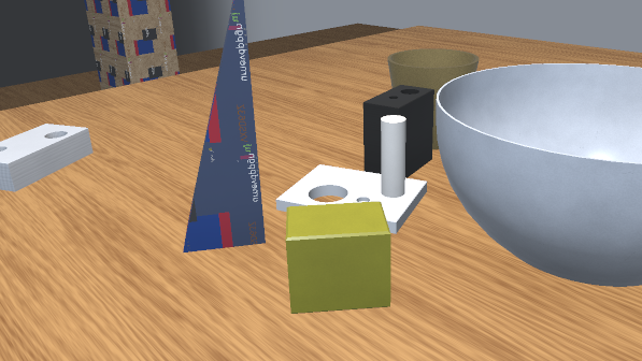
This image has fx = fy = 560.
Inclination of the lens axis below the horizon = 24°
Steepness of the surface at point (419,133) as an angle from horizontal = 90°
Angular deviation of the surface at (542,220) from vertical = 15°
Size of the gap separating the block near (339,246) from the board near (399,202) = 5 cm
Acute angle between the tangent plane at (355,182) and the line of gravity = 90°
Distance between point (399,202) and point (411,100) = 9 cm
